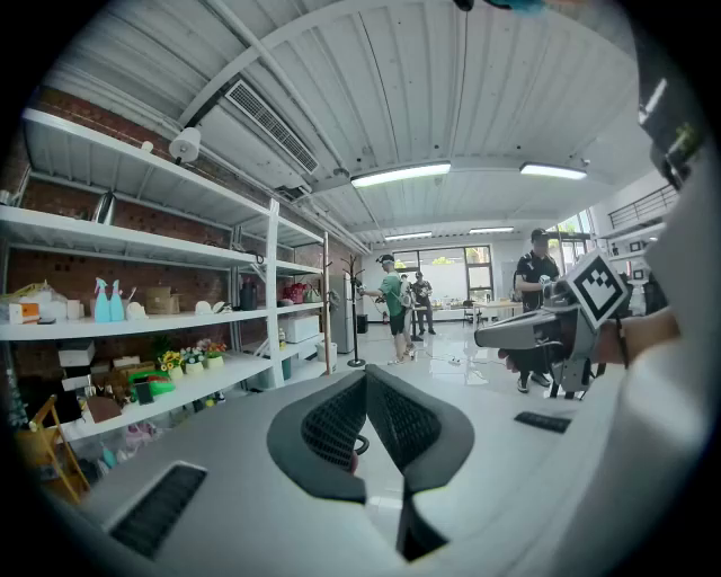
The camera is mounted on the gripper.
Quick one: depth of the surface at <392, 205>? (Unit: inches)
Roughly 129.2 in
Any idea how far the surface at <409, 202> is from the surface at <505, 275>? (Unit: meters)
Roughly 4.087 m
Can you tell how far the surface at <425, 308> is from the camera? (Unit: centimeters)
Roughly 384.0 cm
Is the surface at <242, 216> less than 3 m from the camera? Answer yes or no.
Yes
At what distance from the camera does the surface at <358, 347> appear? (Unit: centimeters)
Roughly 340.2 cm
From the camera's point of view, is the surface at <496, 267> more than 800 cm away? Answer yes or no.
No
